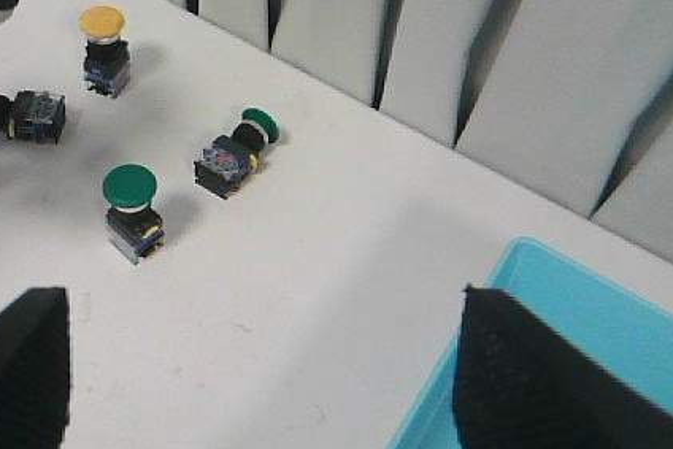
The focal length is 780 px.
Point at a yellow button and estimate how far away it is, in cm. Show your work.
Position in the image: (100, 23)
Edges: (80, 22), (124, 22)
Size in the image = 124 - 80 = 44 px
Physical size ≈ 3.7 cm
Distance from the camera = focal length × physical size / size in the image = 780 × 3.7 / 44 = 65.6 cm
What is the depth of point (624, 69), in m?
0.526
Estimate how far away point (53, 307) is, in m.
0.104
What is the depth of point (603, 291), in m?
0.488
